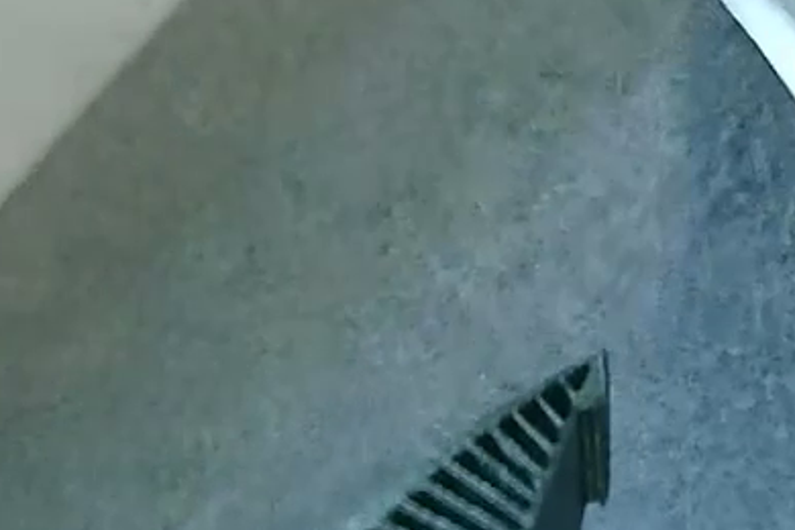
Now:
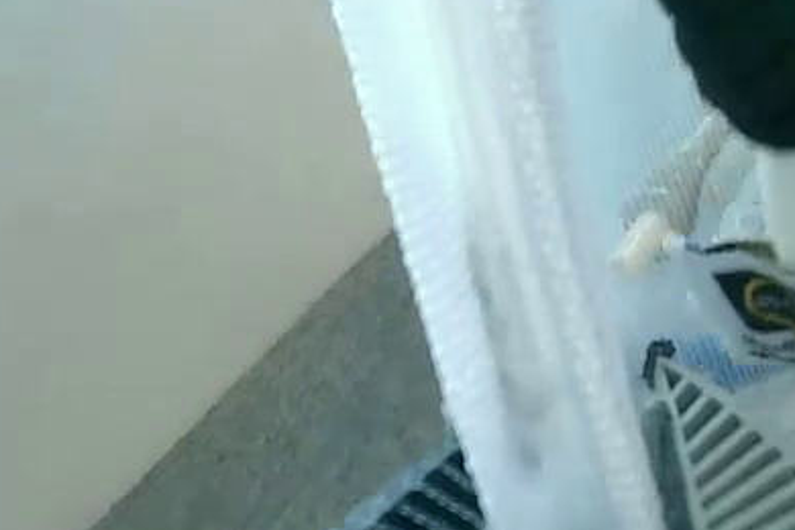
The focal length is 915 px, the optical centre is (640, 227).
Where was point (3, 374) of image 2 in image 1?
out of view
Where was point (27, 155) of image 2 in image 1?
out of view
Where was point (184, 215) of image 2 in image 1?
out of view
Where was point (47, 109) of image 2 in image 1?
out of view
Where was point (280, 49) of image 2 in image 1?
out of view
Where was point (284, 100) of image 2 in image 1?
out of view
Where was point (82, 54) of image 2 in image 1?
out of view
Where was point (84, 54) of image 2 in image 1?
out of view
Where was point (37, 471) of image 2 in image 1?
out of view
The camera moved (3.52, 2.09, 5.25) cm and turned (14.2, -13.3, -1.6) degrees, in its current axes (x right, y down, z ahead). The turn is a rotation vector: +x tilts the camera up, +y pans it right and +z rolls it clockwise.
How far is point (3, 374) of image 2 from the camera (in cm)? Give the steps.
Match in image 1: out of view, so can't triangulate
Depth: about 52.4 cm
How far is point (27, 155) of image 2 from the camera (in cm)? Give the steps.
Match in image 1: out of view, so can't triangulate
Depth: about 45.4 cm
